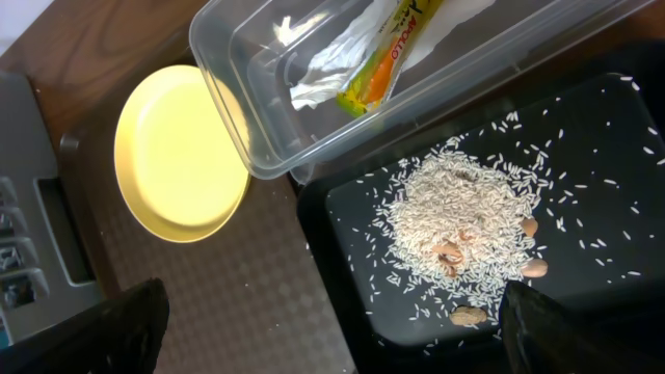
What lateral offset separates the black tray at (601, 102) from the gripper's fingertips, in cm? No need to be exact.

Best guess: 19 cm to the right.

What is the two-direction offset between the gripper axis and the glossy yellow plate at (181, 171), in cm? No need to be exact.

Move 17 cm to the left and 7 cm down.

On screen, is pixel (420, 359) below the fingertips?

Yes.

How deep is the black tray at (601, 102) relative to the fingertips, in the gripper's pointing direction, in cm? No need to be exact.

Around 17 cm to go.

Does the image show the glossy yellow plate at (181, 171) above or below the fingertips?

In the image, the glossy yellow plate at (181, 171) is above the fingertips.

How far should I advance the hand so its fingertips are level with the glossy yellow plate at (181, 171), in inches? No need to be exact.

It's 11 in.

